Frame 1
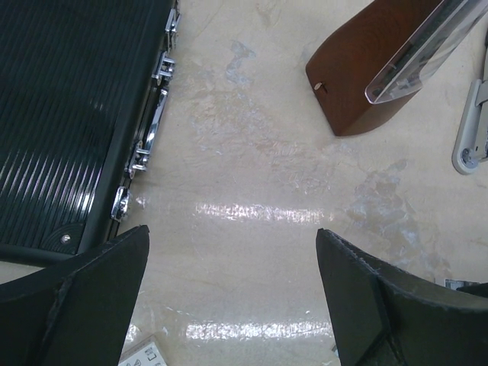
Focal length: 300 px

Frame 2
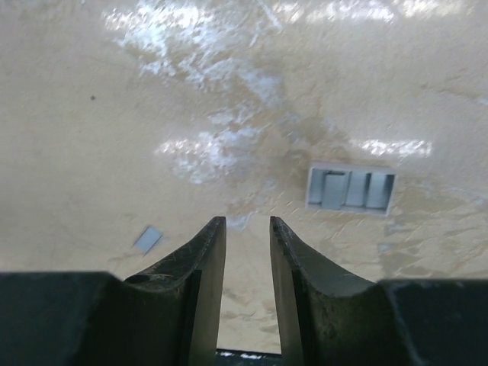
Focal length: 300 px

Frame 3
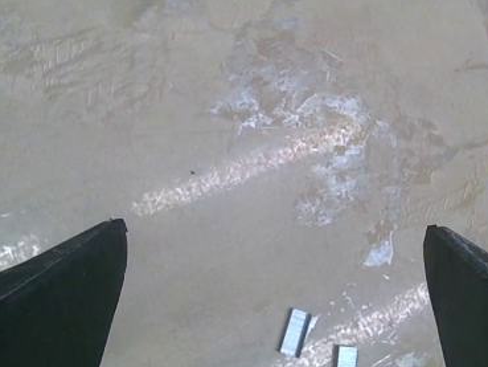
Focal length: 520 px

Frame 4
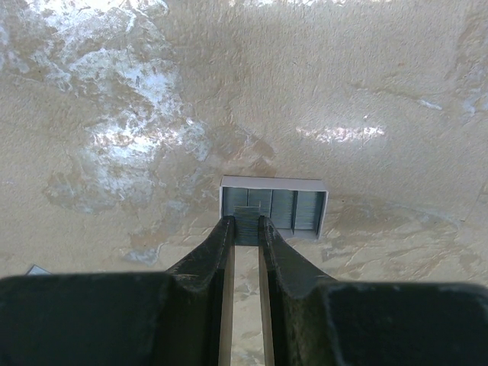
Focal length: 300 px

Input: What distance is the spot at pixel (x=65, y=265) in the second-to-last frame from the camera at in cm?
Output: 11.4 centimetres.
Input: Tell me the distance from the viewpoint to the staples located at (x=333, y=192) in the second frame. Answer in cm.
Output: 19.3 centimetres.
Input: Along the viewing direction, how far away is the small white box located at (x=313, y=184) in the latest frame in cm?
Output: 15.6 centimetres.
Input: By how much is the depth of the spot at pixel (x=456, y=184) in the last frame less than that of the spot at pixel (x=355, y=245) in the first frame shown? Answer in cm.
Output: 18.2 centimetres.
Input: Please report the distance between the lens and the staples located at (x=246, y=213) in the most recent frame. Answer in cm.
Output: 15.2 centimetres.
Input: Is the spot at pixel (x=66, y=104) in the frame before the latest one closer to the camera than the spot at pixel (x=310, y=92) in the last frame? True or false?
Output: False.
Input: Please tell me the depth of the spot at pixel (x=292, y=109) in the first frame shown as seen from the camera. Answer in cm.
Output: 35.8 centimetres.
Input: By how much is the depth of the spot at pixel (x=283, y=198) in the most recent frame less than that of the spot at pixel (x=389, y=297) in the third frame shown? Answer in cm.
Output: 17.3 centimetres.
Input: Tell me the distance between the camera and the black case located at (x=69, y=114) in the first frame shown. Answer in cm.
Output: 23.8 centimetres.
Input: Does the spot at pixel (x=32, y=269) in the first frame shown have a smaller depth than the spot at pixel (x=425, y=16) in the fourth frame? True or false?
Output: False.
